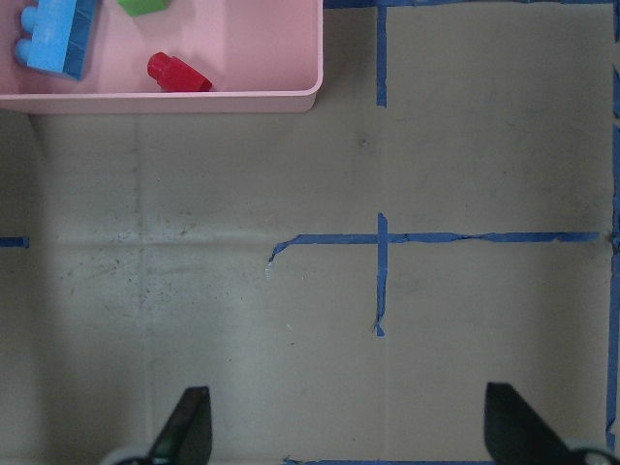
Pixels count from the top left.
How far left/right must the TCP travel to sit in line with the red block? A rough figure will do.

6 inches left or so.

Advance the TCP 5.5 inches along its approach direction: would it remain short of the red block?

yes

